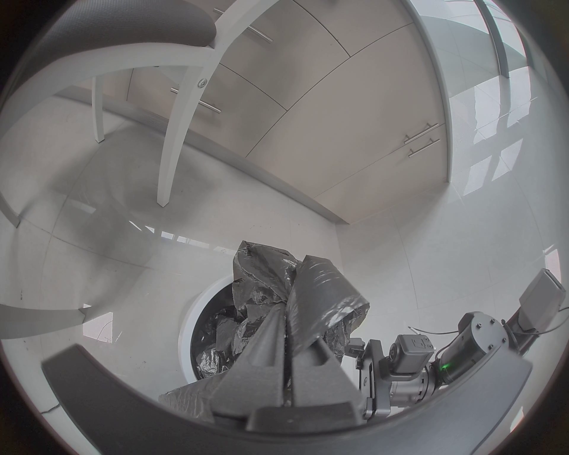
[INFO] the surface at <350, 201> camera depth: 76.1 centimetres
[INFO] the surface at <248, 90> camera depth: 31.0 centimetres
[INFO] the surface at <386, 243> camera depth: 78.2 centimetres
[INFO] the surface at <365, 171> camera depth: 57.4 centimetres
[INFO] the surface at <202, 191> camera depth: 47.4 centimetres
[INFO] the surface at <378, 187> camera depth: 65.9 centimetres
